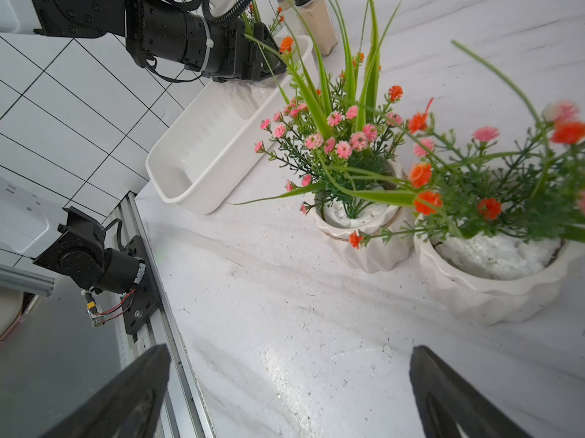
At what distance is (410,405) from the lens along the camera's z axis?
0.637ft

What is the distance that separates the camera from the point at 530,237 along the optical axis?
0.117 m

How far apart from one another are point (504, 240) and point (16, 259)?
2.935ft

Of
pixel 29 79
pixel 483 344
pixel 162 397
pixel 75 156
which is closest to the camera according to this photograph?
pixel 162 397

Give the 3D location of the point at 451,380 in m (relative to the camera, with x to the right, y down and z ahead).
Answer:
(0.048, 0.046, 0.075)

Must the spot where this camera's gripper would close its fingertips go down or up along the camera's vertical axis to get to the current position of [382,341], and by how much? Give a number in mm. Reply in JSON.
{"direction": "down", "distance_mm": 53}

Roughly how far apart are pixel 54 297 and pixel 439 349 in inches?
31.42

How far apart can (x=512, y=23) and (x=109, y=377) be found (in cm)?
71.8

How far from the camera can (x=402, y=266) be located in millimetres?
243

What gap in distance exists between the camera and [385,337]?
223 mm

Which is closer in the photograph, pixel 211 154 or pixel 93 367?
pixel 93 367

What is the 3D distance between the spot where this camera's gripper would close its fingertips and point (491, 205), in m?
0.114

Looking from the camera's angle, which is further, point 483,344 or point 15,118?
point 15,118

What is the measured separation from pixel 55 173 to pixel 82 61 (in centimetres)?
23.9

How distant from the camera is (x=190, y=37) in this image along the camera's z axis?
30.3 cm

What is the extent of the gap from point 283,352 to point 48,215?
13.50 inches

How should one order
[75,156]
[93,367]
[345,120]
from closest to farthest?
[345,120], [93,367], [75,156]

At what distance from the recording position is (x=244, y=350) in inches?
11.15

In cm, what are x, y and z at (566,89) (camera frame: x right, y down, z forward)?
(26.9, -11.8, 24.5)

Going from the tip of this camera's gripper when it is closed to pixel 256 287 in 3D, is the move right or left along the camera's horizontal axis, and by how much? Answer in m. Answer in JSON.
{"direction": "left", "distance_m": 0.046}

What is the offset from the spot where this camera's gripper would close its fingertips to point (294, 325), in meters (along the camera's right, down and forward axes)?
(0.003, 0.058, 0.174)

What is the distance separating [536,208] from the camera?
111mm

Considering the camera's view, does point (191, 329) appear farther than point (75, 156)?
No

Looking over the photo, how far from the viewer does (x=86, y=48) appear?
1.608ft

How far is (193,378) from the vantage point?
0.982 ft

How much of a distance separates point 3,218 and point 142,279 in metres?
0.193

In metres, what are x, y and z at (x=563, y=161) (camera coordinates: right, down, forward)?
(0.100, -0.020, 0.092)
